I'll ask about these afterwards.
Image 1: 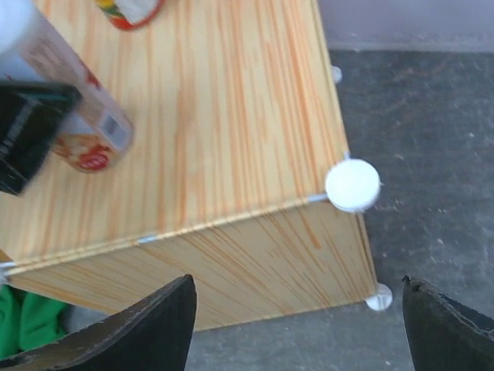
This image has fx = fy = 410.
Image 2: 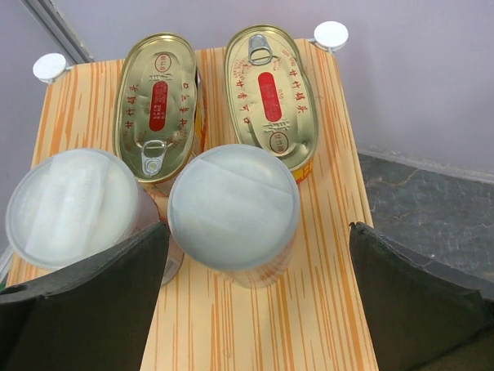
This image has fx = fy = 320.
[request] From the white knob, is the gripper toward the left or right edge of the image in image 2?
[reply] Left
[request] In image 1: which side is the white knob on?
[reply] Right
